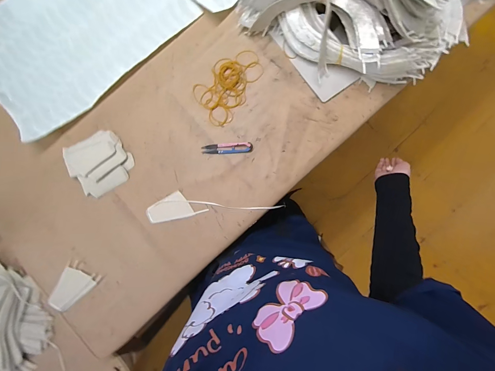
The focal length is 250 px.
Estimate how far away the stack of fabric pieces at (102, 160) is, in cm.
50.1
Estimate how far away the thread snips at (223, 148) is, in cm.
49.8
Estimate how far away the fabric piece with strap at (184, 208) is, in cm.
49.8
